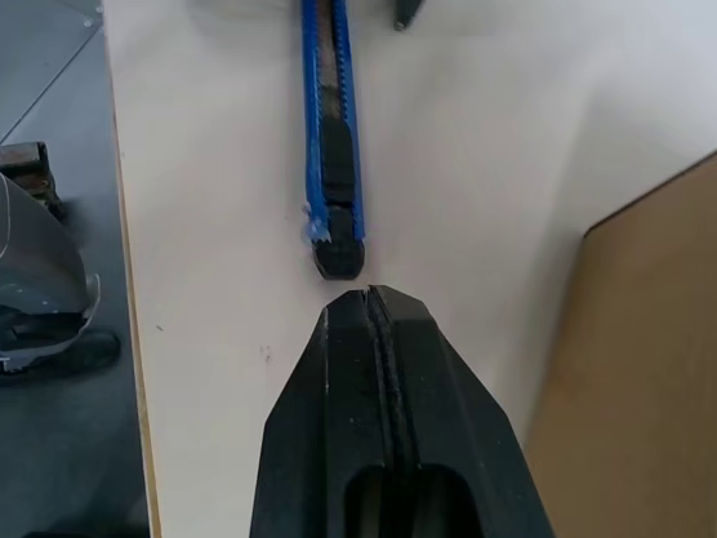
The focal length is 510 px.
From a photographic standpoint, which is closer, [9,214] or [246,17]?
[246,17]

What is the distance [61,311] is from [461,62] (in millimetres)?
514

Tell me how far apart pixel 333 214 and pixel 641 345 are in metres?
0.079

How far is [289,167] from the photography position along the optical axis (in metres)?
0.142

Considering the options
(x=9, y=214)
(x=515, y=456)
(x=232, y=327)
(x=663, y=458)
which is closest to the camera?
(x=515, y=456)

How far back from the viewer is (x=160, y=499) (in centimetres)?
10.9

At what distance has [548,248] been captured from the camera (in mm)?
153

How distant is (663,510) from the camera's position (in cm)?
8.8

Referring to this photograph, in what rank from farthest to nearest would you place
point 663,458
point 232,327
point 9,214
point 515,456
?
point 9,214 → point 232,327 → point 663,458 → point 515,456

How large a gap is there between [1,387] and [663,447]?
0.925 meters

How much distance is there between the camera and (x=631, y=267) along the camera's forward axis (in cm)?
13.0

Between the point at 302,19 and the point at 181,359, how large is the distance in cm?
11.0

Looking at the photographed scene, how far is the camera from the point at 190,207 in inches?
5.20

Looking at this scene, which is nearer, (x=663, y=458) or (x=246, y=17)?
(x=663, y=458)

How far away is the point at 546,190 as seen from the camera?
0.161 meters

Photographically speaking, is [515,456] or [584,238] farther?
[584,238]

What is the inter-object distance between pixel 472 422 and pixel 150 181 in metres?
0.106

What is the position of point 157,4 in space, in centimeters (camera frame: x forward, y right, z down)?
(15.1, -6.1, -8.1)

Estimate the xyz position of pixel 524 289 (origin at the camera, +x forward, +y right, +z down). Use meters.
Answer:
(0.147, 0.047, 0.006)

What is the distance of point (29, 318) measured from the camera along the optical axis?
51.9 cm

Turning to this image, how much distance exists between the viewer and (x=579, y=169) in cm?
16.7

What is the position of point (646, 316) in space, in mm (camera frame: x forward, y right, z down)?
(116, 65, 11)

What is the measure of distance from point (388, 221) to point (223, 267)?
0.154ft
